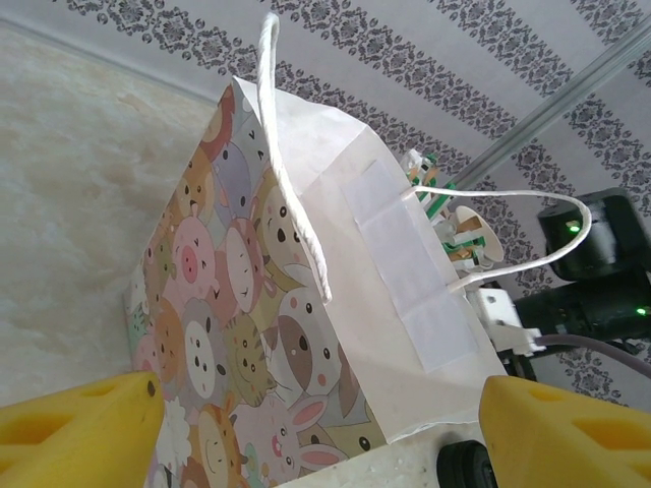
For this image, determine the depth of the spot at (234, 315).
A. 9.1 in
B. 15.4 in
A. 9.1 in

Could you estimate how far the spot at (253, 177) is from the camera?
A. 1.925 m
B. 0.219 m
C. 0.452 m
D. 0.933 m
B. 0.219 m

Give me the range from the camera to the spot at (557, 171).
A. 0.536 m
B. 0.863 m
B. 0.863 m

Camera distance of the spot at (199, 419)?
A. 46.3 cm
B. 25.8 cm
B. 25.8 cm

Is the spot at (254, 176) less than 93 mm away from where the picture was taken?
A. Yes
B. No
B. No

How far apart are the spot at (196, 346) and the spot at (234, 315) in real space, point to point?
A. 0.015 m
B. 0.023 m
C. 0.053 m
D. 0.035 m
C. 0.053 m

